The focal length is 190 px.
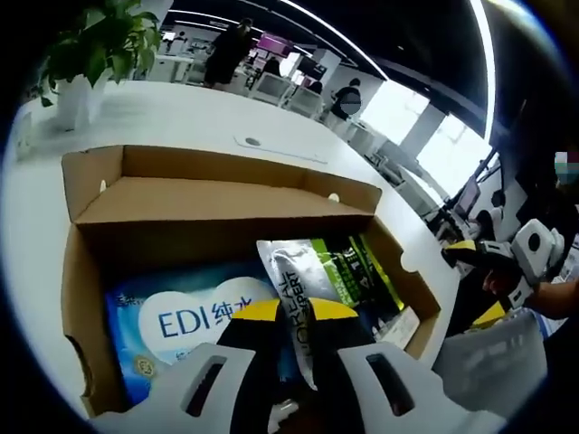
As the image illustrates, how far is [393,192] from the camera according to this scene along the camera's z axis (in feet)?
2.506

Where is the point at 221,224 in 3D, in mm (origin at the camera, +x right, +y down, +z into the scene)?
(-48, 6, 116)

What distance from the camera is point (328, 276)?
16.3cm

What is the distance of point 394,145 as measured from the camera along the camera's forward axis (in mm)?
3986

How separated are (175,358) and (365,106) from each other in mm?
6304

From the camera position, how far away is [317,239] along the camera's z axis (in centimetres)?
18.6

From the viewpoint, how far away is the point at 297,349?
10.8 cm

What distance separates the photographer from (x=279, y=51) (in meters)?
2.314

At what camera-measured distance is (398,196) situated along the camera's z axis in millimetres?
755

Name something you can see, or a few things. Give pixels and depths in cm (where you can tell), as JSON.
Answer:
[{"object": "brown shoe box", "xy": [80, 271]}, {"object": "silver-and-green pouch", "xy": [334, 271], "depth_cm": 17.1}, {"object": "grey mesh chair", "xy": [493, 361]}, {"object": "potted plant", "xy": [90, 45]}, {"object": "table", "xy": [182, 113], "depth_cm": 39.3}, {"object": "blue soft pack", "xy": [173, 322], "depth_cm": 9.5}]

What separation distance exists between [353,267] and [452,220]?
2.864ft

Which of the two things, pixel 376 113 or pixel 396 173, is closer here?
pixel 396 173

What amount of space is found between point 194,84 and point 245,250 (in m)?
3.098

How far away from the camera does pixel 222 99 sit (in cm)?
62.8

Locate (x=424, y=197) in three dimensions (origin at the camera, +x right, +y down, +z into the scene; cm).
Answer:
(143.2, -19.8, 178.0)

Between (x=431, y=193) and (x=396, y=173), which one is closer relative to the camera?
(x=431, y=193)

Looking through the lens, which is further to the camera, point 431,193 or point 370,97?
point 370,97

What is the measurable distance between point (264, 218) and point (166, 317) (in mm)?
103
